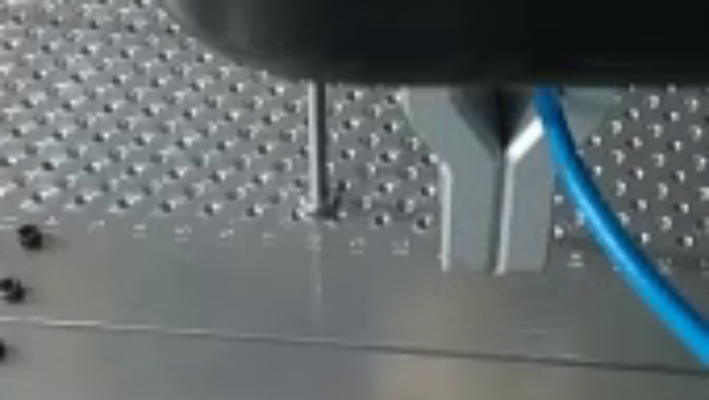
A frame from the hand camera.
Could you estimate how far the point at (43,60) is from the camera?

approx. 65.6 cm

Could you estimate how far the thin post at (319,147) is from the camera?

approx. 56.8 cm

Could you estimate how far the point at (506,281) is from the camera?

approx. 56.3 cm

